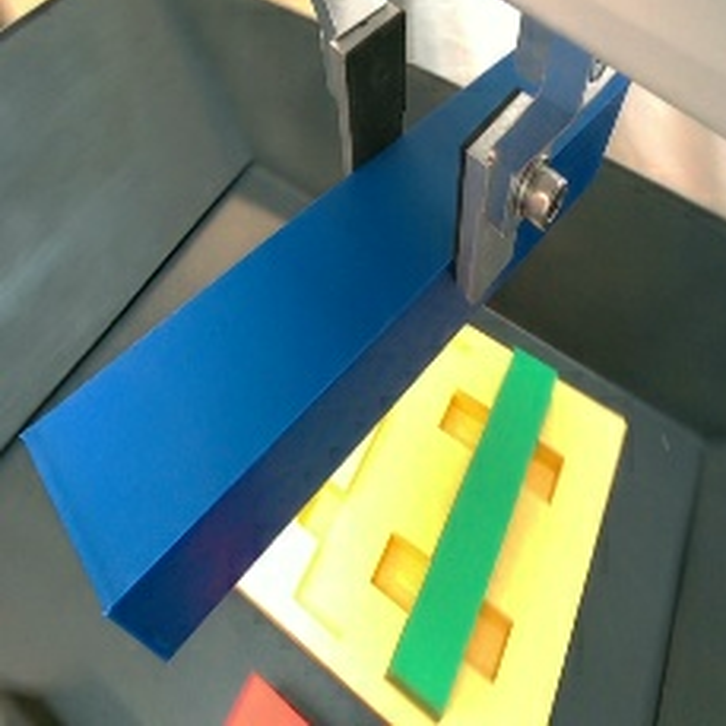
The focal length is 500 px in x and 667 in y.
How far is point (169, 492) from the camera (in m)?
0.102
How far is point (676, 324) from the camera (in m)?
0.410
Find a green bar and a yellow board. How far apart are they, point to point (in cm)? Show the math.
Green bar: at (429, 654), depth ≈ 29.6 cm
Yellow board: at (343, 578), depth ≈ 34.8 cm
Difference in the image plane ≈ 5.9 cm
Depth difference = 34.8 − 29.6 = 5.2 cm
Distance = √(difference in the image plane² + depth difference²) = √(5.9² + 5.2²) = 7.9 cm
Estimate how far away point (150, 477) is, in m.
0.104
